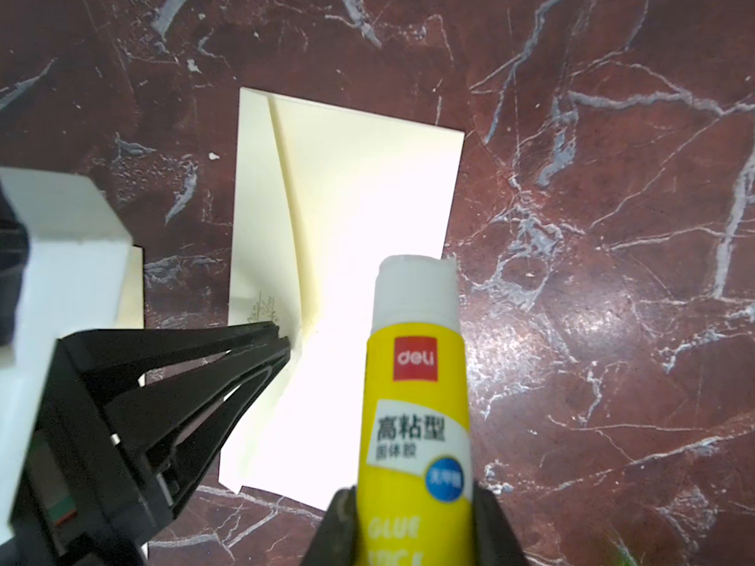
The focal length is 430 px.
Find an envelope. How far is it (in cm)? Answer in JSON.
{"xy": [342, 175], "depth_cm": 21.2}
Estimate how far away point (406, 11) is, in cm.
18.9
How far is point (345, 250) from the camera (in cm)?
22.2
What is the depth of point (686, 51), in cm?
17.6
